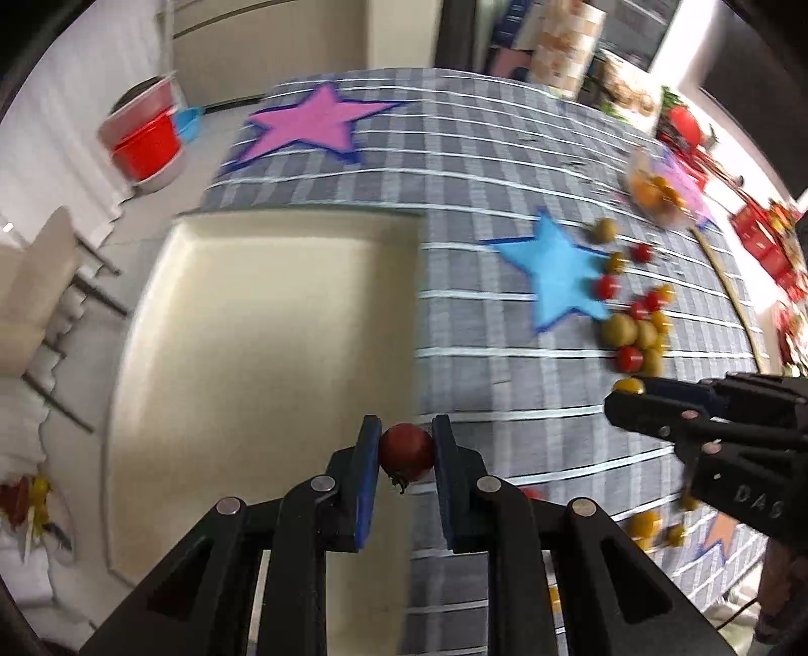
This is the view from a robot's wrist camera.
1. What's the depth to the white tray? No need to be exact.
0.20 m from the camera.
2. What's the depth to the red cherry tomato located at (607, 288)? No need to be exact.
0.21 m from the camera.
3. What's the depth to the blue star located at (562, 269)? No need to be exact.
0.23 m from the camera.
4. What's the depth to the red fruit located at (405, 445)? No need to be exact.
0.11 m from the camera.
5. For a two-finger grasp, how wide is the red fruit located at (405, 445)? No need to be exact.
The red fruit located at (405, 445): about 0.02 m.
